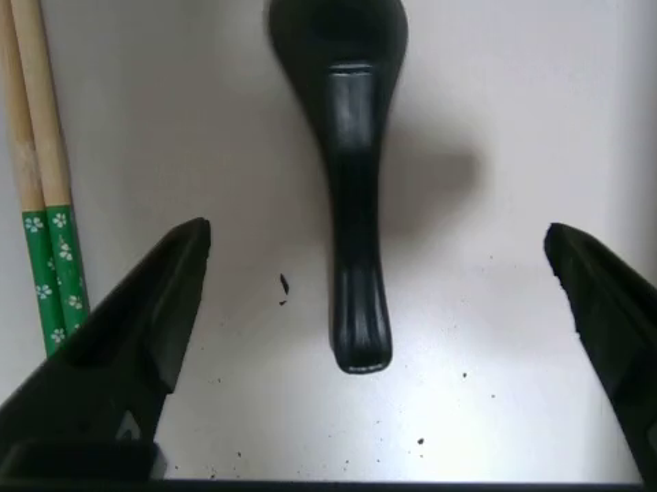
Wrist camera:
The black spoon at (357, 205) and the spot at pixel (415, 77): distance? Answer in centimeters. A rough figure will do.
That's roughly 5 cm.

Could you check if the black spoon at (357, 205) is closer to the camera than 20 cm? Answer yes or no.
yes

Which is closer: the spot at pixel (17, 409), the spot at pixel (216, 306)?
That's the spot at pixel (17, 409).

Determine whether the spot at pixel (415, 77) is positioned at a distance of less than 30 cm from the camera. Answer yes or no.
yes

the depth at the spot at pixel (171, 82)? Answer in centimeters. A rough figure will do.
Somewhere near 14 cm.

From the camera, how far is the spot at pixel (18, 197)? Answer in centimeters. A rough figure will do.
The spot at pixel (18, 197) sits about 15 cm away.

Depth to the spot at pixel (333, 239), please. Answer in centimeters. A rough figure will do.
15 cm or so.

